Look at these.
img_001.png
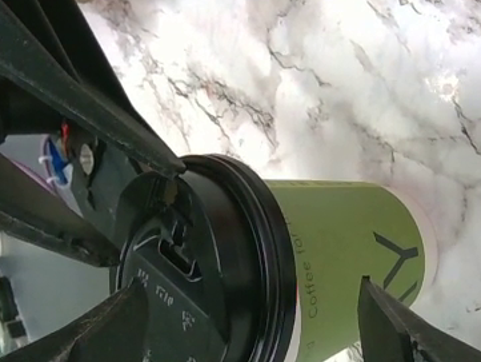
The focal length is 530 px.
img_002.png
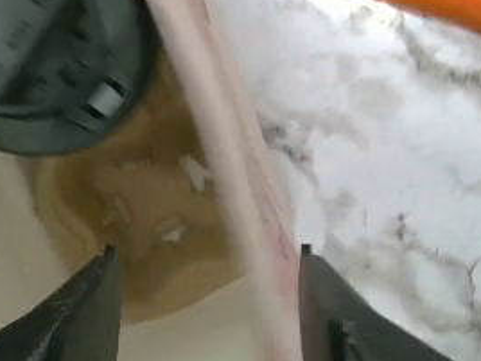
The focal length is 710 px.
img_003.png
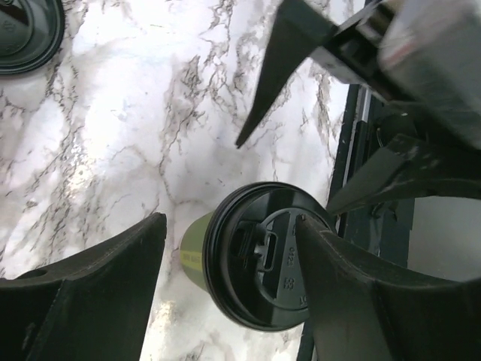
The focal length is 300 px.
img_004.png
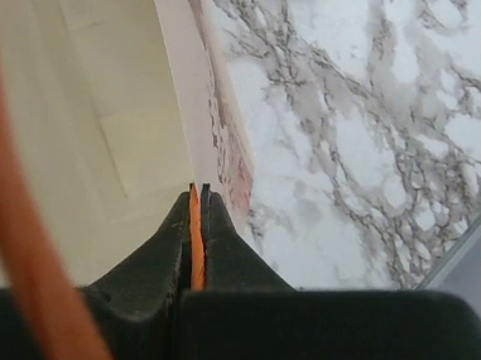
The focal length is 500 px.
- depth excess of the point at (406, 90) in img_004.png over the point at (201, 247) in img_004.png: 38 cm
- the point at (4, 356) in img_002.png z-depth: 9 cm
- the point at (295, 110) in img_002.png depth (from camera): 39 cm
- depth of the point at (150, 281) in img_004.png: 8 cm
